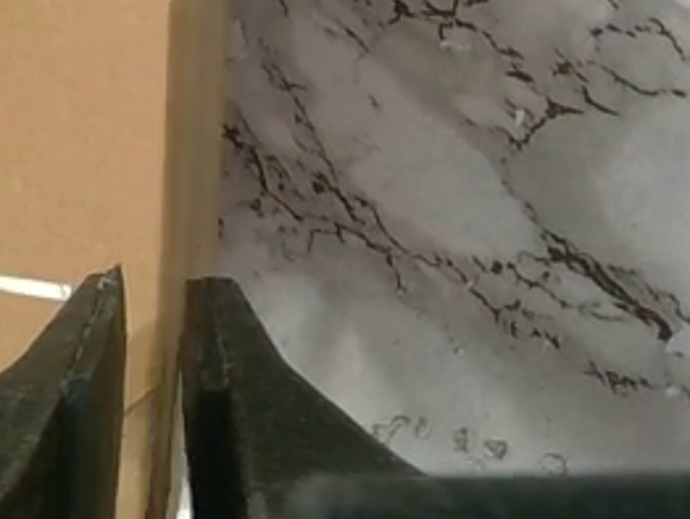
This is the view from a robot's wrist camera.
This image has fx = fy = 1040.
### From this vantage point, how far off is the surface at (557, 417)? Measure in cm.
22.3 centimetres

### Which one's nearer, the surface at (670, 451) or the surface at (17, 509)?
The surface at (17, 509)

### How far off is the surface at (401, 196) from whoever took this picture? Measure in cm.
23.5 centimetres

### Looking at this photo, what's the depth of the surface at (501, 140)? Measure in cm.
22.7 centimetres

### Checking: how far is the surface at (288, 354) from my camera right now? Measure in cm.
24.6 centimetres

### Is the camera more than 60 centimetres away from the surface at (467, 238)? Write 1 for yes and 0 for no.
0

### How far apart are the surface at (288, 354) and the surface at (557, 417) in real space, point to point? Measure in cm.
6.1 centimetres

